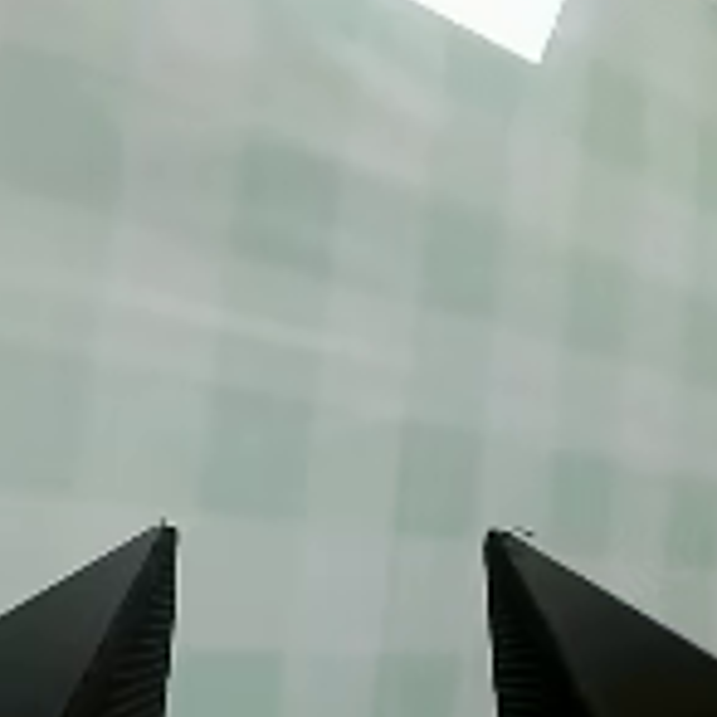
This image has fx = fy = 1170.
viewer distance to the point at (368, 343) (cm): 38.7
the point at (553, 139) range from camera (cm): 45.6
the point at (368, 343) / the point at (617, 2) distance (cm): 20.1
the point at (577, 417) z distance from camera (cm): 45.7
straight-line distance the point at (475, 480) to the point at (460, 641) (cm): 5.7
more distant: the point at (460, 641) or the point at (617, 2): point at (617, 2)
